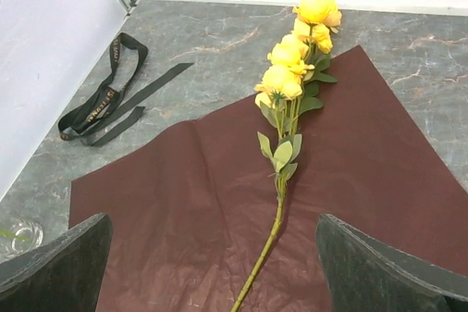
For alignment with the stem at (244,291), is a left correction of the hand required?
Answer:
No.
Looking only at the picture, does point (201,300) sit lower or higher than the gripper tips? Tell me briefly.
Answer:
Point (201,300) is lower in the picture.
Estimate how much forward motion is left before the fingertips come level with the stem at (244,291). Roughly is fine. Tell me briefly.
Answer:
Something like 9 cm.
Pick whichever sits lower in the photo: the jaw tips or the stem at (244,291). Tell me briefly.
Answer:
In the photo, the stem at (244,291) appears lower than the jaw tips.
